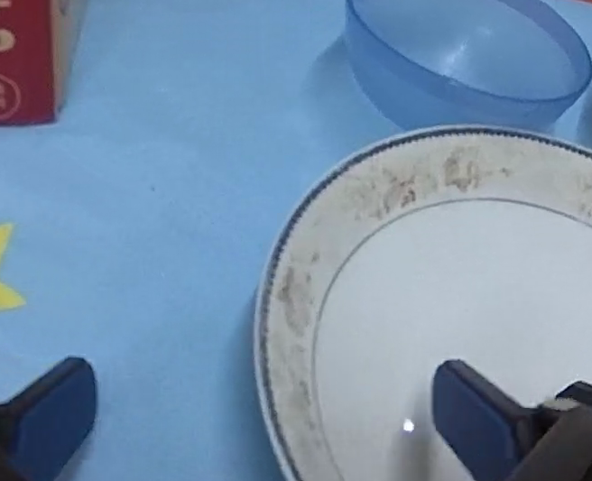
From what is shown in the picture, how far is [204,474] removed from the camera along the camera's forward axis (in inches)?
6.05

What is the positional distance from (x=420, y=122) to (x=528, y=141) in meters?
0.04

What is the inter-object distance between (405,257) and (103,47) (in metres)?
0.15

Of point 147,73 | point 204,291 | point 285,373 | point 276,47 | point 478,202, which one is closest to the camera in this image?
point 285,373

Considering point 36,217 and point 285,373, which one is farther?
point 36,217

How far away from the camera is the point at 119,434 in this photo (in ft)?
0.51

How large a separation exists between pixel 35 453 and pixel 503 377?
128 mm

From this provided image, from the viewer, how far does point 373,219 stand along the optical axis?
7.71 inches

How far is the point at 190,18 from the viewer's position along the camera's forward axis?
27.7 centimetres

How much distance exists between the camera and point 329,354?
0.17 m

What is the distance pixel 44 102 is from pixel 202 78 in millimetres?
64

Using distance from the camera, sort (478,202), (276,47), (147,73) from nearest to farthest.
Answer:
1. (478,202)
2. (147,73)
3. (276,47)

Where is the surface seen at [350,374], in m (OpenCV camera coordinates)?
(0.014, 0.034, 0.170)

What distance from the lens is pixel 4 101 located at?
209mm

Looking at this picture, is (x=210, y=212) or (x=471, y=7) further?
(x=471, y=7)

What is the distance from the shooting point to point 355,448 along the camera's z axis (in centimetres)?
15.8

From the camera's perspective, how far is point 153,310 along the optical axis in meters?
0.18

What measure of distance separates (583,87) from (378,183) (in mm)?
89

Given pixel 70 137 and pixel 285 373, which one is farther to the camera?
pixel 70 137

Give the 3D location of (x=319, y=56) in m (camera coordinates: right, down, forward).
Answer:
(0.010, -0.076, 0.273)

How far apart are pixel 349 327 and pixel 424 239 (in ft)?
0.14

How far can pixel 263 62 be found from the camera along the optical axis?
0.865 ft

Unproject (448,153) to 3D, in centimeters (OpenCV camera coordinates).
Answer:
(4.8, -2.7, 20.7)
